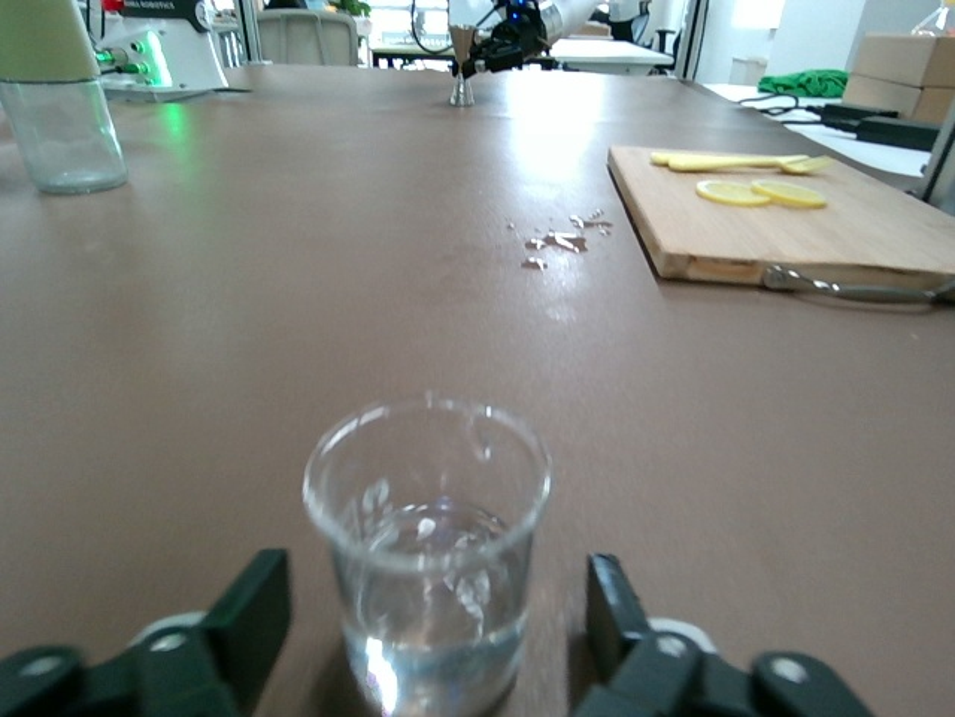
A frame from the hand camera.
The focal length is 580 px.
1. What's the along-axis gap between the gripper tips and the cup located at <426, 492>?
2 centimetres
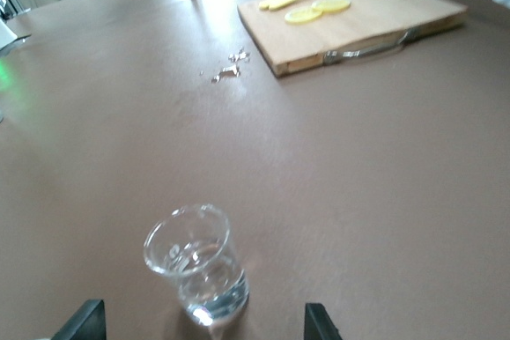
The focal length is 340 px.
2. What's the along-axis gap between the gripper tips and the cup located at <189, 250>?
5 centimetres
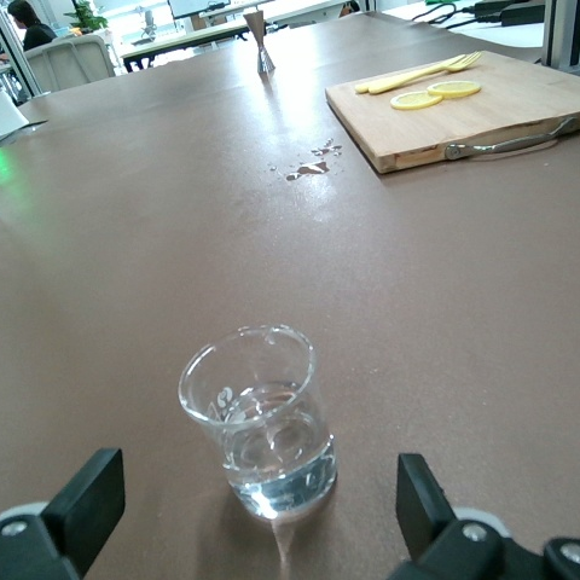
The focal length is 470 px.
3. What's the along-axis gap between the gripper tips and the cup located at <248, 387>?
3 centimetres
